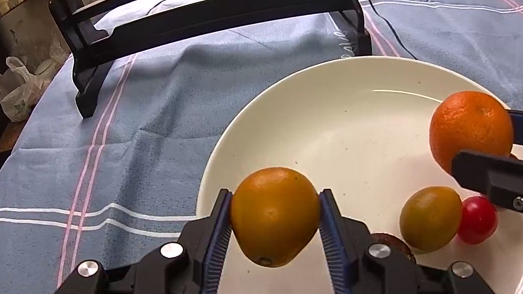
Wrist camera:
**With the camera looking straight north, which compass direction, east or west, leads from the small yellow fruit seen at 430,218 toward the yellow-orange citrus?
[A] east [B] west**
B

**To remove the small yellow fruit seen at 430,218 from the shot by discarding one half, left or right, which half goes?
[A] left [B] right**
B

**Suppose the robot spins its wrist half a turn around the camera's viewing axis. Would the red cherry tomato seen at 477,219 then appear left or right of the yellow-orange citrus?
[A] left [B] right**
A

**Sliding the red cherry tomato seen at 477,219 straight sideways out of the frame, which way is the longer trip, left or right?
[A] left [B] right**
A

